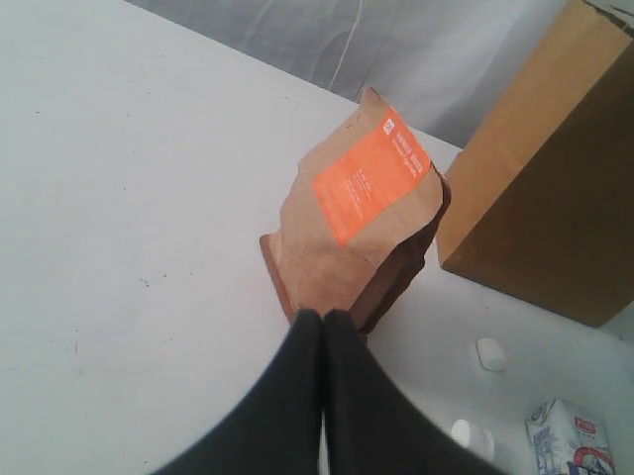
| camera depth of the surface at (207, 335) | 35.6 cm. |
| the surface at (504, 310)/the surface at (604, 96) closer to camera | The surface at (604, 96). |
| depth order the surface at (265, 285) vs the surface at (251, 63) - farther | The surface at (251, 63). |
| the surface at (267, 286) distance from viewpoint | 41.5 cm. |
| depth of the surface at (155, 215) | 41.9 cm. |
